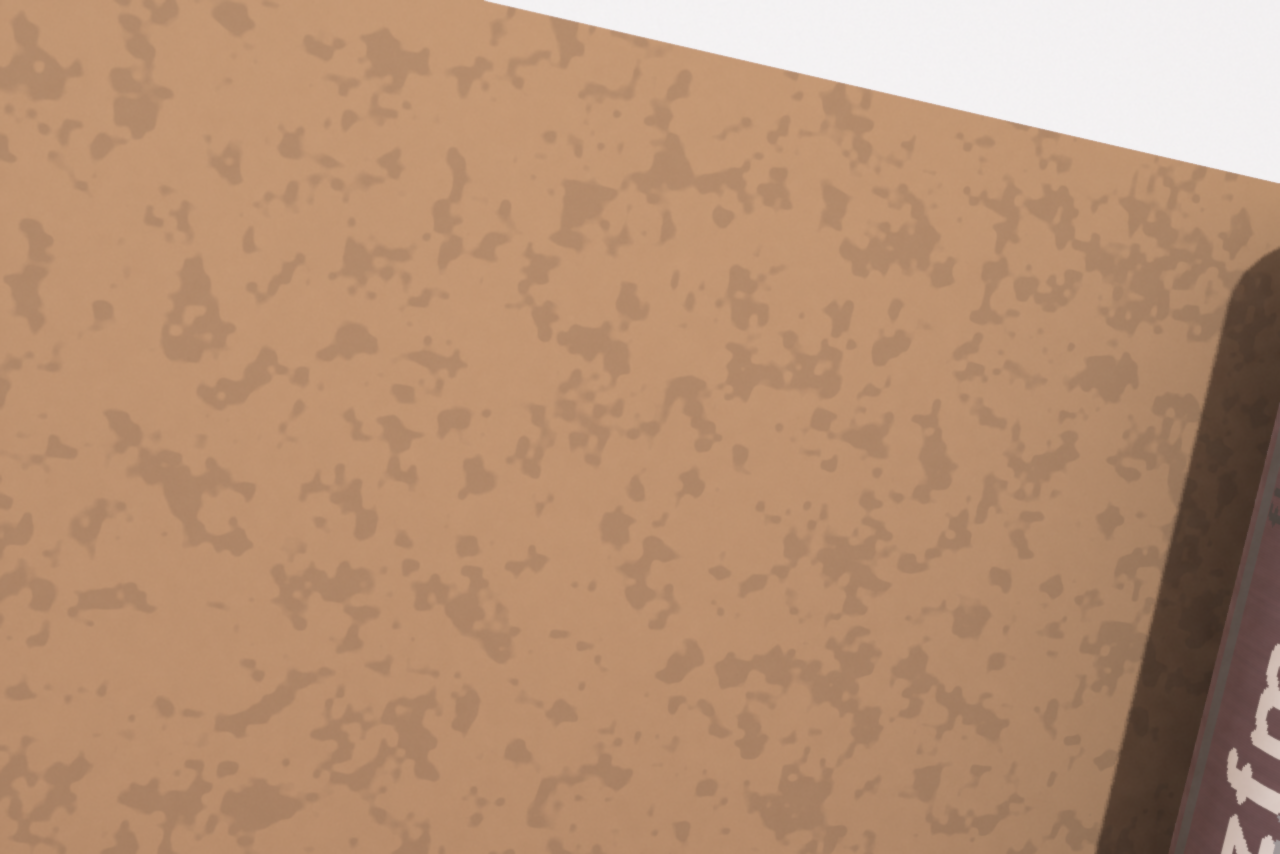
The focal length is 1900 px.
The distance between the lens and the spot at x=546, y=411 is 20 cm.
Taking depth into account, the spot at x=608, y=118 and the spot at x=531, y=645 are 6 cm apart.
The straight-line distance between the spot at x=1006, y=292 and the spot at x=546, y=411 is 5 cm.
The distance from the camera to the spot at x=149, y=182 is 18 cm.
